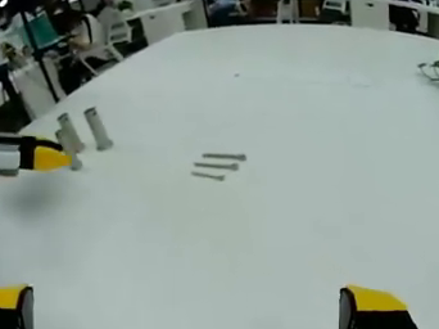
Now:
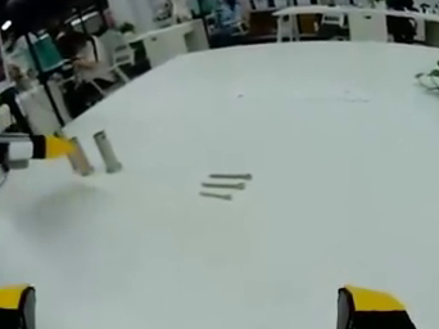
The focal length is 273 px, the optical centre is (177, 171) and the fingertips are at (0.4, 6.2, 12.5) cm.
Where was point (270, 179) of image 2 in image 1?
[265, 161]
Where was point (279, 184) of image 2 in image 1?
[274, 166]
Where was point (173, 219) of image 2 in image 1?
[165, 199]
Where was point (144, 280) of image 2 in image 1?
[134, 265]
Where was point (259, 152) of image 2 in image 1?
[256, 133]
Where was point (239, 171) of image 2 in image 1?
[233, 151]
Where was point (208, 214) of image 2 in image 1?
[201, 196]
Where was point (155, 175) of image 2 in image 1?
[147, 153]
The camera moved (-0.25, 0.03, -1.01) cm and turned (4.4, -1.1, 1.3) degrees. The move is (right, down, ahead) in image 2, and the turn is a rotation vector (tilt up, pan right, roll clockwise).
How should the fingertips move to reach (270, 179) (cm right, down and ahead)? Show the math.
Same point in image 1: (265, 161)
Lens distortion: small
With the camera's turn undone = (265, 161) rotated by (-4.4, 1.1, -1.3) degrees = (271, 180)
Parallax in x = 271 − 270 = 1 px, too small to triangulate
Depth ≈ 30.3 cm
Right of the camera ≈ 10.7 cm
Down from the camera ≈ 0.9 cm
Offset = (right, down, depth) − fingertips = (10.7, 0.9, 30.3) − (0.4, 6.2, 12.5) = (10.3, -5.3, 17.8) cm
Between the fingers? no
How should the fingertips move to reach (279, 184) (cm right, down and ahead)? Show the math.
Same point in image 1: (274, 166)
Lens distortion: small
With the camera's turn undone = (274, 166) rotated by (-4.4, 1.1, -1.3) degrees = (280, 185)
Parallax in x = 280 − 279 = 1 px, too small to triangulate
Depth ≈ 29.1 cm
Right of the camera ≈ 11.4 cm
Down from the camera ≈ 1.4 cm
Offset = (right, down, depth) − fingertips = (11.4, 1.4, 29.1) − (0.4, 6.2, 12.5) = (11.0, -4.8, 16.6) cm
Between the fingers? no
